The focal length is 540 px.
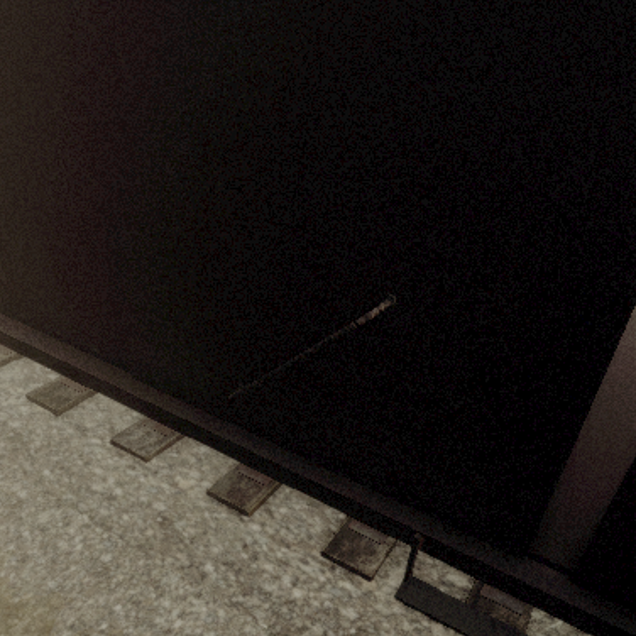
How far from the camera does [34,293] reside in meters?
3.57

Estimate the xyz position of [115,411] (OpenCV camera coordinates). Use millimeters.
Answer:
(-1784, 889, 4983)

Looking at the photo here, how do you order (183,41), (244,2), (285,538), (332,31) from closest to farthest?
(332,31) → (244,2) → (183,41) → (285,538)

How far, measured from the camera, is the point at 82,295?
10.8ft

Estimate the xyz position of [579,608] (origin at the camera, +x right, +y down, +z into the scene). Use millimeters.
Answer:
(1095, 1215, 2008)

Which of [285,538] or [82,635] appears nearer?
[82,635]

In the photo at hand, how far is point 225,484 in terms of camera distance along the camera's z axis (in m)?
4.16

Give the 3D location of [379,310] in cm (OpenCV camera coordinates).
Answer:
(24, -1, 206)

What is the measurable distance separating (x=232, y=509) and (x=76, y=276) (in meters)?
1.96

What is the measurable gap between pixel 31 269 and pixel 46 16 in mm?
1428

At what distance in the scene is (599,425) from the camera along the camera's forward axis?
3.12 meters

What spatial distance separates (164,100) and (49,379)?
3.84m

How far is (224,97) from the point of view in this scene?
222 centimetres

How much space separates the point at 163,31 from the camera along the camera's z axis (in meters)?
2.26

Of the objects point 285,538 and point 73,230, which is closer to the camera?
point 73,230

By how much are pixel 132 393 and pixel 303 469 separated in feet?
3.76

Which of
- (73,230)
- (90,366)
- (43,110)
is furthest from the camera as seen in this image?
(90,366)

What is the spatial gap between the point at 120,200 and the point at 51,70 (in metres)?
0.59

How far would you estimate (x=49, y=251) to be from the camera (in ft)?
10.8

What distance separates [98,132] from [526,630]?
3681 millimetres

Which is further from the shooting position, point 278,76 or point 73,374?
point 73,374

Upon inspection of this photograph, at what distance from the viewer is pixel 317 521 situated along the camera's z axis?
3.93 meters

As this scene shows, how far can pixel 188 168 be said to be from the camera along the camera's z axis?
2447mm
